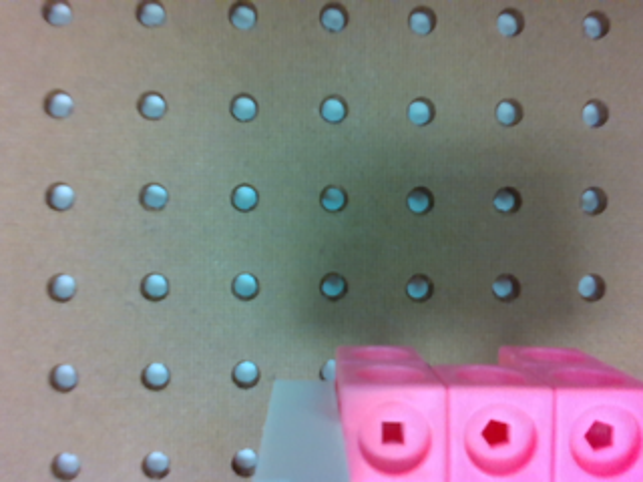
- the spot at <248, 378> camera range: 17.8 cm
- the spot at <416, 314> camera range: 18.0 cm
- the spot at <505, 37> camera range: 17.8 cm
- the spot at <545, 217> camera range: 18.1 cm
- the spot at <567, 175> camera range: 18.1 cm
